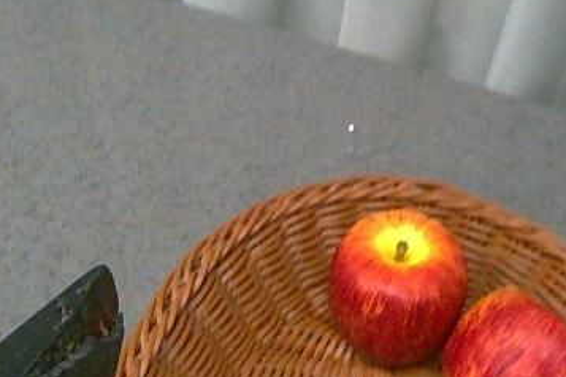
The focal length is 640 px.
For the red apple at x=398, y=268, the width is 6.4 cm.
